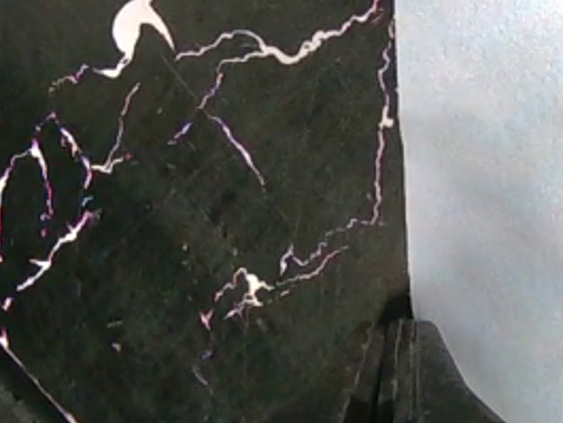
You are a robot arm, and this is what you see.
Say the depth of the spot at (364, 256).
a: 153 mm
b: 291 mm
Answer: a: 153 mm
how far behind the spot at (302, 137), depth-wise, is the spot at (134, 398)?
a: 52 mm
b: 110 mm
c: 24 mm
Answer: c: 24 mm
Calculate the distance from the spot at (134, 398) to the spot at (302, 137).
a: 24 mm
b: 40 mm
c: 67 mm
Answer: c: 67 mm
